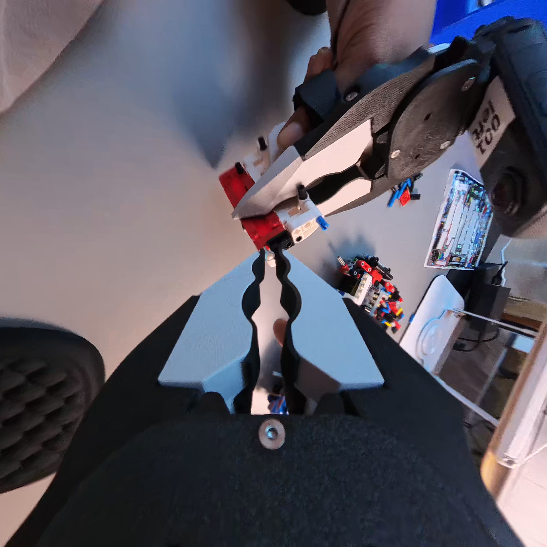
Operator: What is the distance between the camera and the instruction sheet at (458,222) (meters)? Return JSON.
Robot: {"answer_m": 0.409}
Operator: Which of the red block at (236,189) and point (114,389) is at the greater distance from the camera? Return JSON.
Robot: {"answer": "red block at (236,189)"}
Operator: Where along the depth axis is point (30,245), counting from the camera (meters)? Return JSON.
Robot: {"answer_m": 0.161}
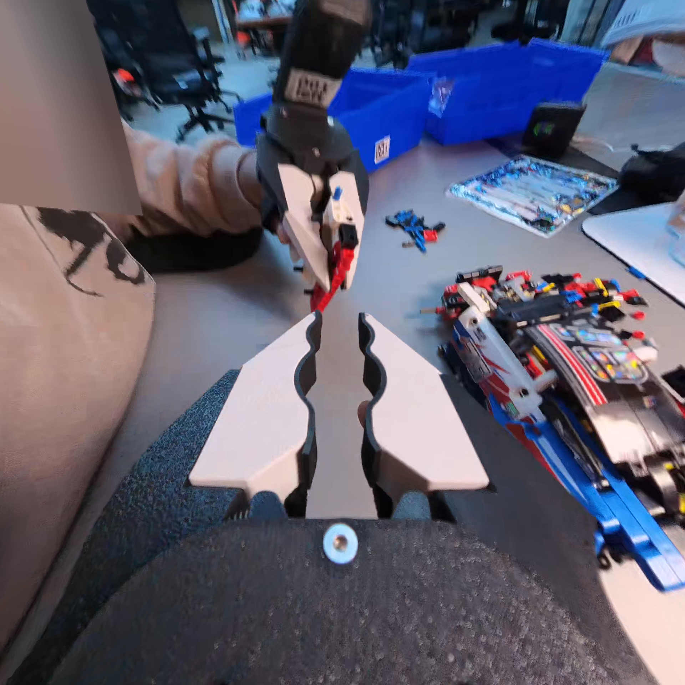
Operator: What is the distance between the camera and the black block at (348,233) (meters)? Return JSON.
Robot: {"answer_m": 0.188}
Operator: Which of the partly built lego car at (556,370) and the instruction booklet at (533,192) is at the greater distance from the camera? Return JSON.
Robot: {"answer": "instruction booklet"}
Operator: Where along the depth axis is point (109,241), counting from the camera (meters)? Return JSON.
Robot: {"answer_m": 0.283}
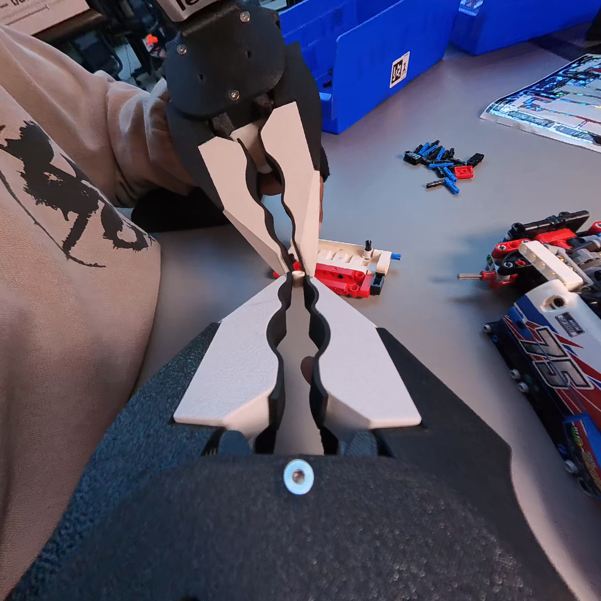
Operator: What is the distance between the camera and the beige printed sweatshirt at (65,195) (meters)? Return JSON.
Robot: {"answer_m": 0.209}
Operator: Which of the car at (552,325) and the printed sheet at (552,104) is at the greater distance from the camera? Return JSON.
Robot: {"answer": "printed sheet"}
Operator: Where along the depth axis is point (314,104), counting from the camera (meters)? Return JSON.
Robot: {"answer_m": 0.142}
